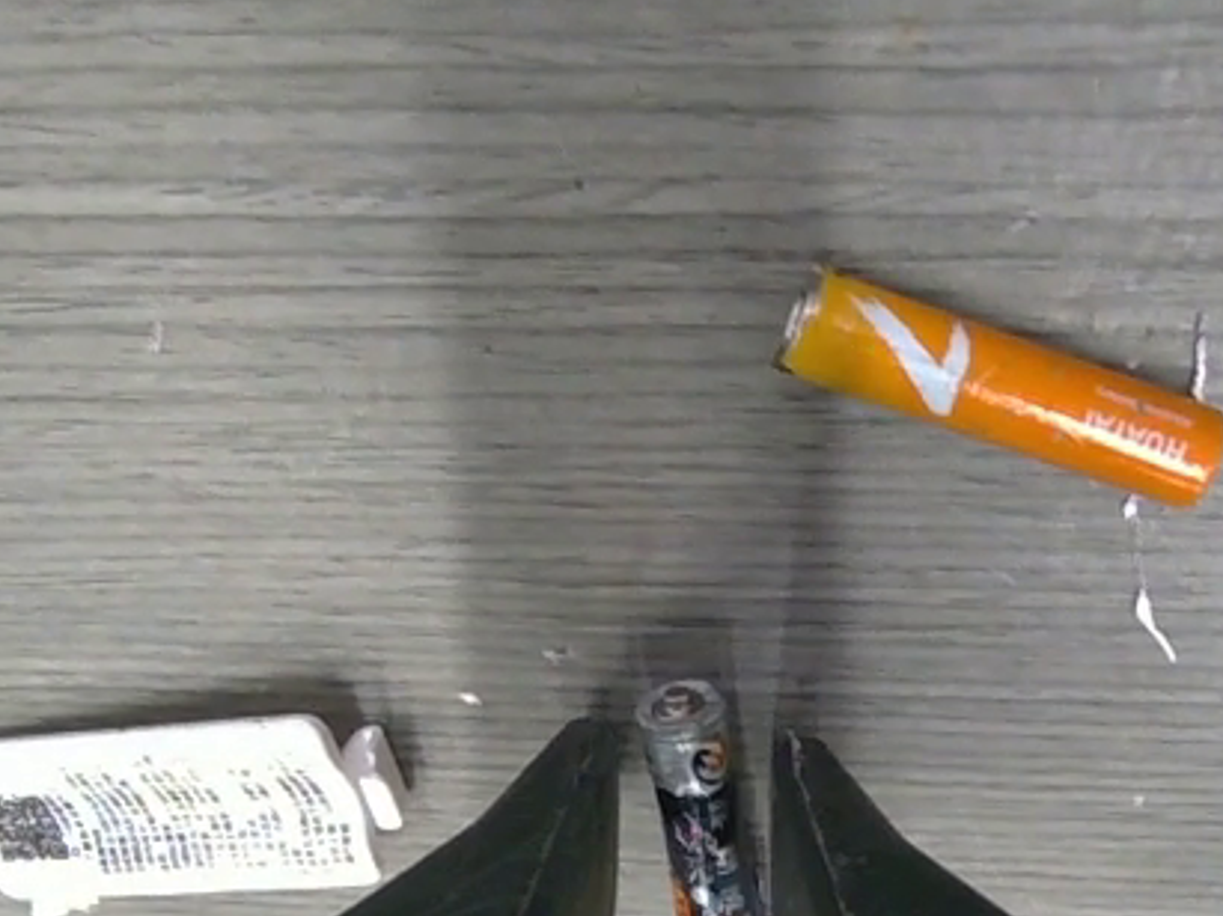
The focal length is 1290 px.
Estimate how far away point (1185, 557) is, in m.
0.136
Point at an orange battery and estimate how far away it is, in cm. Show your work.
Position in the image: (879, 346)
Edge pixels: (793, 315), (1217, 466)
Size in pixels = √((1217 − 793)² + (466 − 315)²) = 450 px
Real size ≈ 4.2 cm
Depth = focal length × real size ÷ size in pixels = 1290 × 4.2 ÷ 450 = 12.0 cm
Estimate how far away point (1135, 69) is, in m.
0.114
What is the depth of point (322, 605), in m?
0.145
